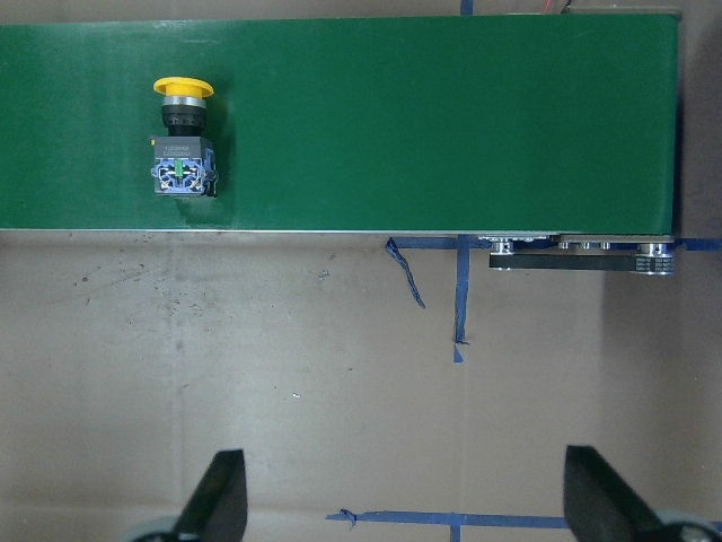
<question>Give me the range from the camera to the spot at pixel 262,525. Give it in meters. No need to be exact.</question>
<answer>The spot at pixel 262,525 sits about 0.47 m away.</answer>
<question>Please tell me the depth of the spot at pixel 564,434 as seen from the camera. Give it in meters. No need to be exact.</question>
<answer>I'd say 0.45 m.</answer>
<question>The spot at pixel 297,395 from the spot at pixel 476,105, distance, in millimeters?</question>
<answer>281 mm</answer>
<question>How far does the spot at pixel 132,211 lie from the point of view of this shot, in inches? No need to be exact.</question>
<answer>Depth: 15 in.</answer>
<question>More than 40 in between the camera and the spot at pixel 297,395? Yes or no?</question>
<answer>no</answer>
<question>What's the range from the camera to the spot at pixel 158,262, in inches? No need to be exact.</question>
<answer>18 in or so.</answer>
